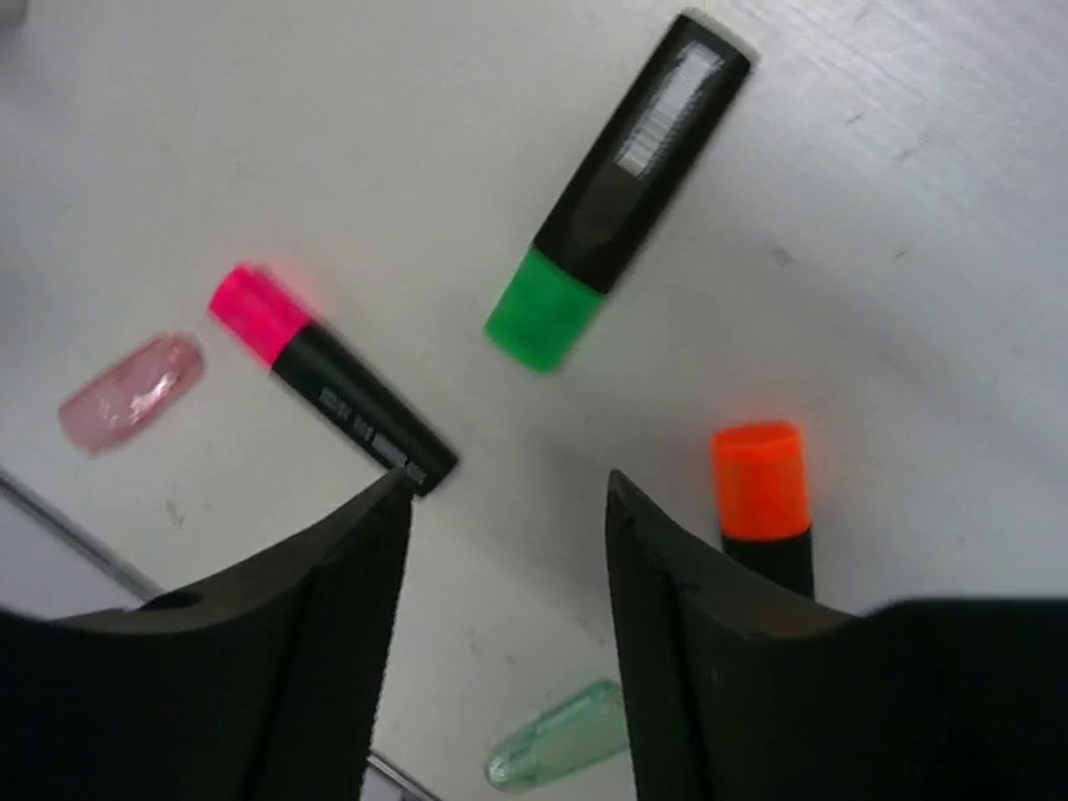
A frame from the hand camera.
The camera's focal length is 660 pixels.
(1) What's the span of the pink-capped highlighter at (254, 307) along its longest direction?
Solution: 10cm.
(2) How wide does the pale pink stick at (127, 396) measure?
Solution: 3cm.
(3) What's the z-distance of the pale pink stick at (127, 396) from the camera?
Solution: 27cm.
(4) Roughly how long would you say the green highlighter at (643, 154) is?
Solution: 10cm.
